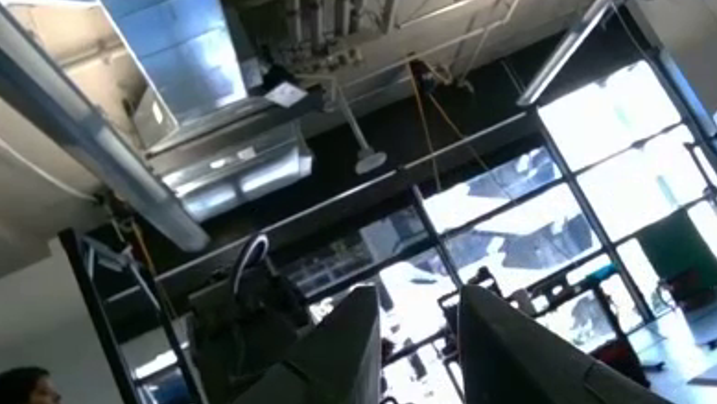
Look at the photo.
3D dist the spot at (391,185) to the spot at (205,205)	136 cm
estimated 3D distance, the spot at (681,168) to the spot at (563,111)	96 cm
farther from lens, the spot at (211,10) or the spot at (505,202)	the spot at (505,202)
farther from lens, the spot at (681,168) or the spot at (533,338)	the spot at (681,168)
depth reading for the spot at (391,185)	445 cm
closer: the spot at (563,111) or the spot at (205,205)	the spot at (205,205)
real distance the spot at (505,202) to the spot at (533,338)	449 cm
